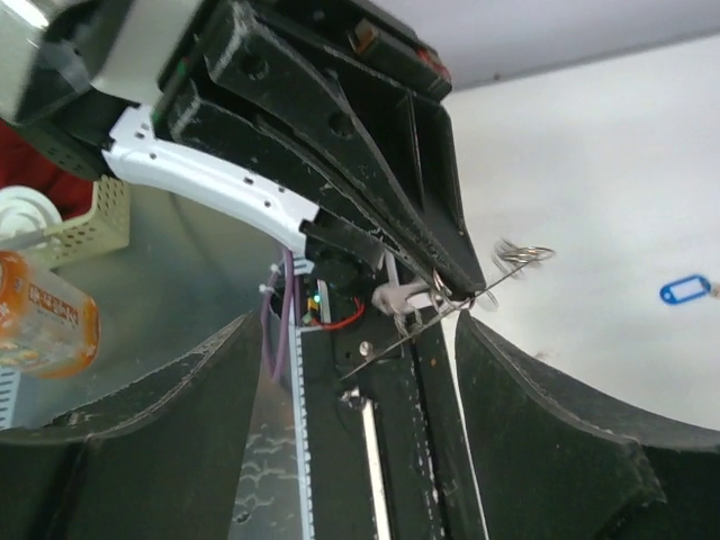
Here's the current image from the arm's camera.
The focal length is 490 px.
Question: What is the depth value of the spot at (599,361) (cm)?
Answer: 47.0

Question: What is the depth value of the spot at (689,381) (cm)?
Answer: 44.8

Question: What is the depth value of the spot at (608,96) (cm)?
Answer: 60.6

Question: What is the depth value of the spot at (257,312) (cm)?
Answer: 55.2

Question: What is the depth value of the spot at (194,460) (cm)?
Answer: 8.8

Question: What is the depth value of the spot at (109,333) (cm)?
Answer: 57.6

